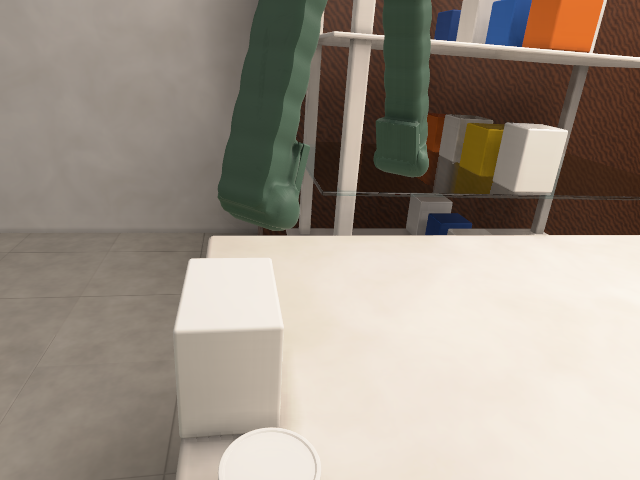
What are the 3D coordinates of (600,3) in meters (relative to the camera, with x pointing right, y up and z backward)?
(0.927, 0.782, -1.480)

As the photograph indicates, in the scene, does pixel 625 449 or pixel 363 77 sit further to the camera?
pixel 363 77

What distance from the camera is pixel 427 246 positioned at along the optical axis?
4.460 feet

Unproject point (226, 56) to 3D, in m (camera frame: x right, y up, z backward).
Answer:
(-0.621, 1.219, -2.974)

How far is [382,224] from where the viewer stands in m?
2.95

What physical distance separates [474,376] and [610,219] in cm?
308.9

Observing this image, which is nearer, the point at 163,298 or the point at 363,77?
the point at 363,77

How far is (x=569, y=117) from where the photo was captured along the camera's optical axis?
256.0 centimetres

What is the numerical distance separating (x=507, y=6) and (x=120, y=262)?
8.251 feet

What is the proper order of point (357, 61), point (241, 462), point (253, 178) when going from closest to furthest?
point (253, 178), point (241, 462), point (357, 61)

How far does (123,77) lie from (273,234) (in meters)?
1.42

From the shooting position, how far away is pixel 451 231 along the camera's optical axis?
2.16 metres

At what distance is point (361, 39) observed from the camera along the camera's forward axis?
1.39 metres

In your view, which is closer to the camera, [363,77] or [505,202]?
[363,77]

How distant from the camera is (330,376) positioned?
771 millimetres

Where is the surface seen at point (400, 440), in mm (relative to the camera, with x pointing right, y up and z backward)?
(117, -291, -650)

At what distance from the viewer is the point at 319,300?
1011 millimetres

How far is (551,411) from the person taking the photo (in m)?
0.73

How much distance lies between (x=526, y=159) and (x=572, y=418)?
1161 millimetres

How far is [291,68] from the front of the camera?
192 millimetres

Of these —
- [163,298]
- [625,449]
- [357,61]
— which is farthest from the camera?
[163,298]

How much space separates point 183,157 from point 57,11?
43.89 inches

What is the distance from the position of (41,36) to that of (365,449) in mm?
3169
